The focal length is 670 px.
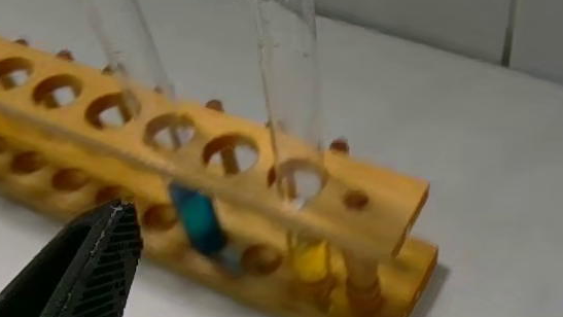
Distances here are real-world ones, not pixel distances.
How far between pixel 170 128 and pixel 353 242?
3.58 inches

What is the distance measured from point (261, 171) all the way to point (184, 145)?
3.6 cm

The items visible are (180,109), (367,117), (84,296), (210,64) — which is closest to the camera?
(84,296)

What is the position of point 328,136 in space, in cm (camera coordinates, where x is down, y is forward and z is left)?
(-1.2, 39.5, -2.8)

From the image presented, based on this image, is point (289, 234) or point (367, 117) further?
point (367, 117)

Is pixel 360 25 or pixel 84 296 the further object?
pixel 360 25

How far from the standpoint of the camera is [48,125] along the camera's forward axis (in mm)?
294

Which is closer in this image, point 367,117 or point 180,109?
point 180,109

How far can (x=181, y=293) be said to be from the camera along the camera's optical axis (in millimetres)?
327

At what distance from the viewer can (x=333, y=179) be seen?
25.2 centimetres

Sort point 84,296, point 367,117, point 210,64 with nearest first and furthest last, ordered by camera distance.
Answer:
point 84,296, point 367,117, point 210,64

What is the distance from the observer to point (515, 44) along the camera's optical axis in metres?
0.41

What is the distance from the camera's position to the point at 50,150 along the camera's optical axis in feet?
1.27

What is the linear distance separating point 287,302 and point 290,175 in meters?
0.08

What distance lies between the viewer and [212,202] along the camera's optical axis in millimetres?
312

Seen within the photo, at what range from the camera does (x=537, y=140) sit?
0.37 meters

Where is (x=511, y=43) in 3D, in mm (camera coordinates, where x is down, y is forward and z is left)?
(-69, 407, -139)

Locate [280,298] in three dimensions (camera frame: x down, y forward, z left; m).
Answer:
(0.065, 0.305, 0.000)

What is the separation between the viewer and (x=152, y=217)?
0.35 meters

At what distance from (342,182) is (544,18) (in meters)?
0.20

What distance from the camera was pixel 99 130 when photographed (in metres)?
0.29

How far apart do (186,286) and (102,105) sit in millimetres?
95
